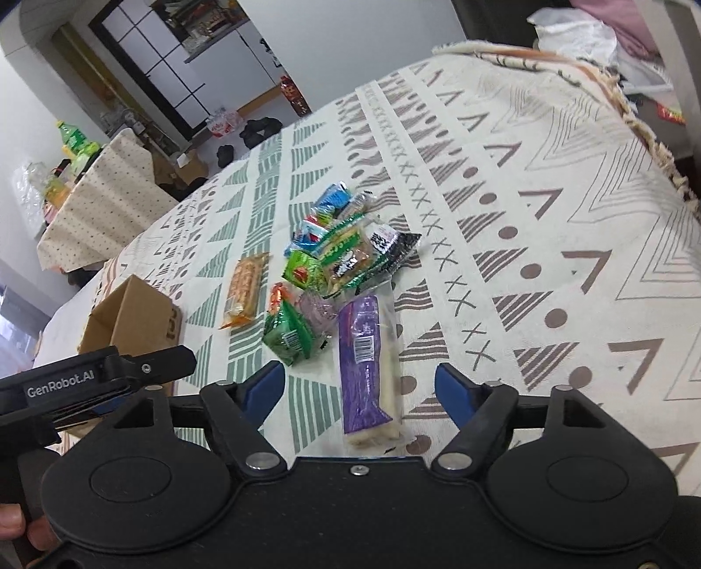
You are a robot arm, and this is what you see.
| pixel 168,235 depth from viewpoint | 0.637 m |
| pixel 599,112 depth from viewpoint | 0.232 m |
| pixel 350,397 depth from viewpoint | 0.220 m |
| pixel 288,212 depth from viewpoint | 0.420 m |
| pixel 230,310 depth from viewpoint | 0.333 m |
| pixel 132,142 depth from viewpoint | 0.856 m |
